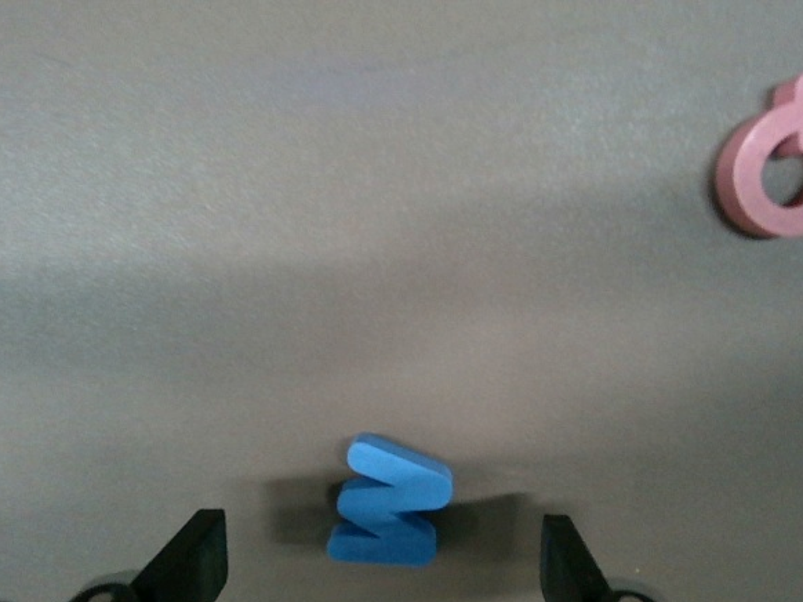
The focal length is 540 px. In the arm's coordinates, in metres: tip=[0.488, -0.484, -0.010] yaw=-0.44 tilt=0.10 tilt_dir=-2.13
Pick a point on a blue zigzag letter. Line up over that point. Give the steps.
Blue zigzag letter: at (406, 482)
Spot straight below the gripper: (384, 539)
Offset right in the picture: about 0.007 m
Offset up in the picture: about 0.024 m
Picture right, in the arm's axes = (cos(yaw), sin(yaw)) = (cos(-0.44), sin(-0.44)) = (0.905, -0.426)
Picture up, in the arm's axes = (-sin(yaw), cos(yaw)) = (0.426, 0.905)
Move = offset right * picture right + offset up * picture up = 0.007 * (0.905, -0.426) + 0.024 * (0.426, 0.905) = (0.017, 0.019) m
Goal = tip + move = (0.488, -0.484) + (0.017, 0.019) = (0.505, -0.465) m
Distance to move = sqrt(0.017^2 + 0.019^2) = 0.025 m
Lined up before moving (within 0.02 m)? 0.025 >= 0.02, so no
